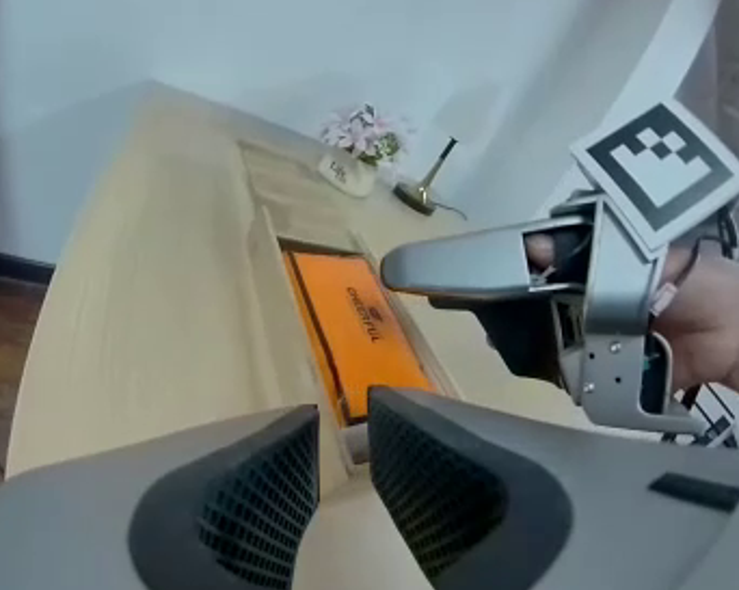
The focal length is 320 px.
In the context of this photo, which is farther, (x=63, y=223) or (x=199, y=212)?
(x=63, y=223)

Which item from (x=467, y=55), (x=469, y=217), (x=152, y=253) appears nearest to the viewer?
(x=152, y=253)

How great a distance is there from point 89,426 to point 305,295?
0.161 metres

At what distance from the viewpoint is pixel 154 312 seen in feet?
0.734

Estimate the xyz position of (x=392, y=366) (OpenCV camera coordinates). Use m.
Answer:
(0.015, 0.049, 0.223)

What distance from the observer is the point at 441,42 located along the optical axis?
781mm

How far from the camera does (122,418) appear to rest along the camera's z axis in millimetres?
164

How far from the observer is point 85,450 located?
0.455ft

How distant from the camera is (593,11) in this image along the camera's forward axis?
88.6cm

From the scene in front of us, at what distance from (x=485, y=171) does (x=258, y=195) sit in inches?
48.04

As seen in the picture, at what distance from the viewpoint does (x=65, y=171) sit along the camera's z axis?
1.914 ft

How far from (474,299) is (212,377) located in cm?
18.4

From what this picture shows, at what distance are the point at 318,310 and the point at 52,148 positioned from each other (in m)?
0.864

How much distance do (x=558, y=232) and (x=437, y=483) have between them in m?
0.121

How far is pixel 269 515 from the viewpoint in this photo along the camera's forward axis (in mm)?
81

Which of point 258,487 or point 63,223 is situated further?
point 63,223

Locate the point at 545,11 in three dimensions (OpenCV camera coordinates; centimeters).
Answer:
(66.1, -97.0, 82.4)

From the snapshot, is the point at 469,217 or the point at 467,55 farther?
the point at 469,217

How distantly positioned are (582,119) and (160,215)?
144.1 centimetres

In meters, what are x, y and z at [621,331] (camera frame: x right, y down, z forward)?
(0.104, 0.019, 0.121)

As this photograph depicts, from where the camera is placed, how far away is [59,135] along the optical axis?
0.517 metres

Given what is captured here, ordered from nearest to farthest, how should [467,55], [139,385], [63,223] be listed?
[139,385]
[63,223]
[467,55]

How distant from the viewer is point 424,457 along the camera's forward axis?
9.0 cm
